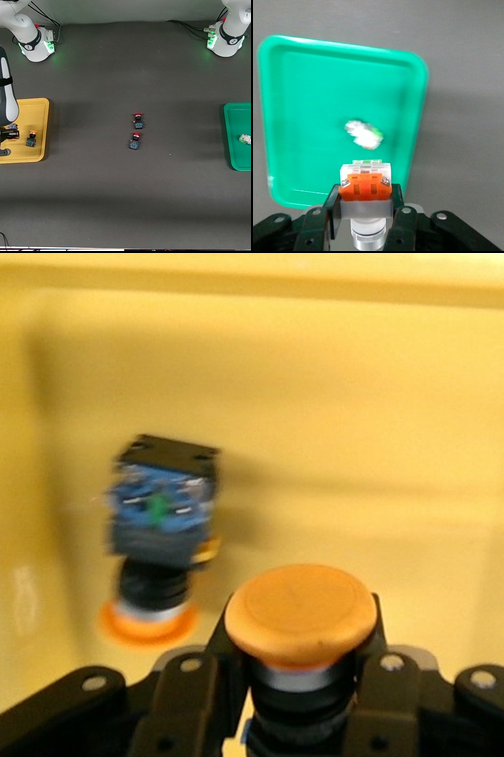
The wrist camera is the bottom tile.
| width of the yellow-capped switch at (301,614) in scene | 37 mm |
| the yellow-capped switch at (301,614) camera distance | 128 mm |
